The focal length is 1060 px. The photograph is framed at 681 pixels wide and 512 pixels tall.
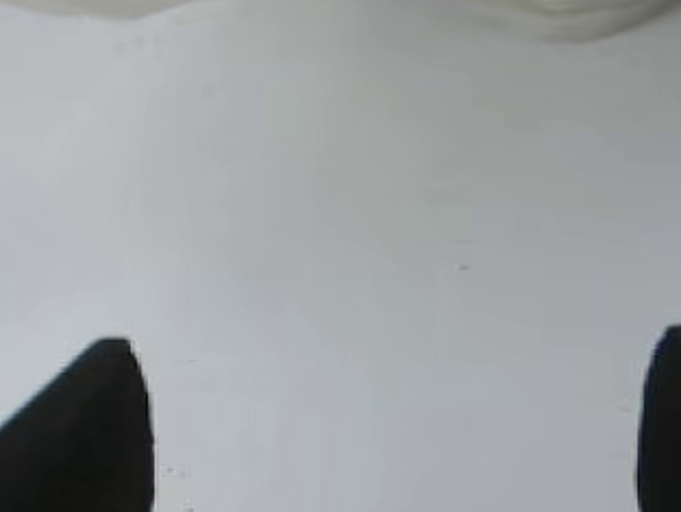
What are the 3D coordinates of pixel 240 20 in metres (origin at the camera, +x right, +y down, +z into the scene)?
(-0.026, -0.061, 0.276)

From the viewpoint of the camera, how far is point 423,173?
253 millimetres

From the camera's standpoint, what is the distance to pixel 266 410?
0.283 meters

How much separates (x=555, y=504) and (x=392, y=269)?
0.066 meters

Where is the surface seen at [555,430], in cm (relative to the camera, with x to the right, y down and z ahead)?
(4.9, 4.0, 24.3)

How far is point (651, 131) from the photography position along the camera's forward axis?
224 mm

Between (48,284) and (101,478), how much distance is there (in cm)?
22.1

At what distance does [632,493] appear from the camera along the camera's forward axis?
235 millimetres

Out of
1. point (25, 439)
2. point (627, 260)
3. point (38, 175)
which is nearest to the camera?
point (25, 439)

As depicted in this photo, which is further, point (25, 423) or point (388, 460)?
point (388, 460)

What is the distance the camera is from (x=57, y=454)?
3.75 inches

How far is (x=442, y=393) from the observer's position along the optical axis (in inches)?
10.10

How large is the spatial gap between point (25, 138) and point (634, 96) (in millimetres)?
180

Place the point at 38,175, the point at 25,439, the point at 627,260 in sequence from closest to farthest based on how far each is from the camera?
1. the point at 25,439
2. the point at 627,260
3. the point at 38,175

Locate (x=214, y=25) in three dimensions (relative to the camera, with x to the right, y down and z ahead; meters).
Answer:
(-0.033, -0.061, 0.280)

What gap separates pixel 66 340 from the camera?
1.038 ft

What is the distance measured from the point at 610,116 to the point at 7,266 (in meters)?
0.187

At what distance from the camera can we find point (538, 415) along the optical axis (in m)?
0.245

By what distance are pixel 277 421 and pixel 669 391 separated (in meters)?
0.184

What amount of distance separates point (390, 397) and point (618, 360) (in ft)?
0.192

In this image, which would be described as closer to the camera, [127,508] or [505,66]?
[127,508]

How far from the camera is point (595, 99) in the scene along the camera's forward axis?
0.755 ft

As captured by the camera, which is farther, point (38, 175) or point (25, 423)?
point (38, 175)
